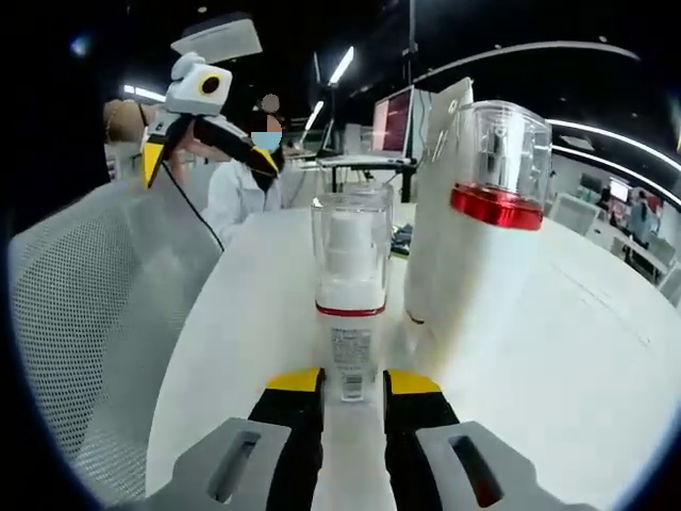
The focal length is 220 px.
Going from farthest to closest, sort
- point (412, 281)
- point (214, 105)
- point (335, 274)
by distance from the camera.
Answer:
point (214, 105) > point (412, 281) > point (335, 274)

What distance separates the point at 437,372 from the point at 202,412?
0.514 feet

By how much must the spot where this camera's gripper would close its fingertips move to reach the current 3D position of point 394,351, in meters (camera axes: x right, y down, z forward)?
(0.020, 0.014, 0.039)

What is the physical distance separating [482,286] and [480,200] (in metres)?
0.035

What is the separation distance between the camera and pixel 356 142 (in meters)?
4.598

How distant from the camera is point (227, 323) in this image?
0.184 meters

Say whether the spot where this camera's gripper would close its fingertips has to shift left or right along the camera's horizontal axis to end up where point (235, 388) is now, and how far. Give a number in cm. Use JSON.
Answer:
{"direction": "left", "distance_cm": 9.6}

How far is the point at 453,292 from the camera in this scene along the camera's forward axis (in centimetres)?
9.4

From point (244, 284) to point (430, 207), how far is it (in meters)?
0.221

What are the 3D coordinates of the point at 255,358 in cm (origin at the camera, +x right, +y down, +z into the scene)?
(-7.7, 7.4, 15.3)

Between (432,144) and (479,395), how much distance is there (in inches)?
6.78

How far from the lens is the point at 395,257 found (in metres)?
0.316

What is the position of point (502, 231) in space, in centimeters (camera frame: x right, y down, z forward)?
(5.4, -1.2, 6.8)

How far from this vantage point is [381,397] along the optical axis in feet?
0.425

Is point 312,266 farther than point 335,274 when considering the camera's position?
Yes

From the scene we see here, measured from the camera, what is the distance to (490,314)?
8.5cm

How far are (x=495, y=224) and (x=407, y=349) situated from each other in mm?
130

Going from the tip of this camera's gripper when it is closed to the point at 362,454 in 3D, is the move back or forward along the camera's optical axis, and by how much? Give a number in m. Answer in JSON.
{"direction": "back", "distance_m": 0.034}

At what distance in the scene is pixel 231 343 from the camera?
0.535ft

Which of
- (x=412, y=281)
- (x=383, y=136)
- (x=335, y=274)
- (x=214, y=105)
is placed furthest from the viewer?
(x=383, y=136)

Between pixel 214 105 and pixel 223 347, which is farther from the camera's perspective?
pixel 214 105

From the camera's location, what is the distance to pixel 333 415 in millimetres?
117

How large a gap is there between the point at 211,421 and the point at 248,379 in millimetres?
45

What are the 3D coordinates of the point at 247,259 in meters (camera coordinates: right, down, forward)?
(-0.158, -0.008, 0.307)

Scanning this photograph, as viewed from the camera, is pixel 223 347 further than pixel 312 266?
No

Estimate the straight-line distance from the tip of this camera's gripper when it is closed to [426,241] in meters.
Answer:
0.077

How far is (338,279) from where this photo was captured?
80 mm
